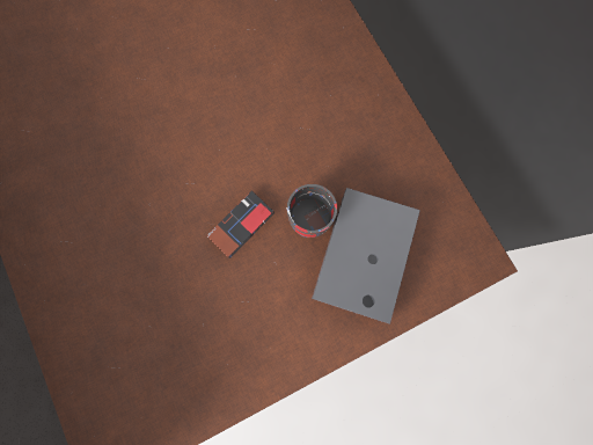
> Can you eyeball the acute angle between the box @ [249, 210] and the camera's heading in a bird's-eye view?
about 45 degrees
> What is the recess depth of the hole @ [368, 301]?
about 0.017 m
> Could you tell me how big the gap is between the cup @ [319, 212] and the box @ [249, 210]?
about 0.030 m
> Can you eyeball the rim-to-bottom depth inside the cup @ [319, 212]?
about 0.076 m
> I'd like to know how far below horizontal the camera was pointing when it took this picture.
about 79 degrees
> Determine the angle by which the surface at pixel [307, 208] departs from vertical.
about 90 degrees
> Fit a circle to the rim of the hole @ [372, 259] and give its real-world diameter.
about 0.019 m
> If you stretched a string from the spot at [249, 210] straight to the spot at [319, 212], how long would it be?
about 0.139 m
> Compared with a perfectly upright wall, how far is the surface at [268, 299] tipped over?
about 90 degrees
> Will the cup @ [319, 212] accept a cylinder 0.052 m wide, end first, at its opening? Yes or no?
yes
